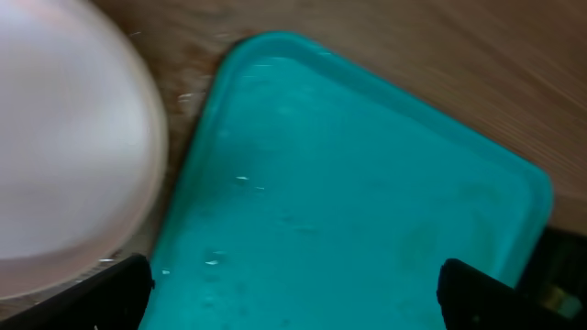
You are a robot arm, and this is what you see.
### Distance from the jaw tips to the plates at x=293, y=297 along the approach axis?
0.124 m.

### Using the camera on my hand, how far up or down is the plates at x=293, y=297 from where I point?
Down by 0.159 m.

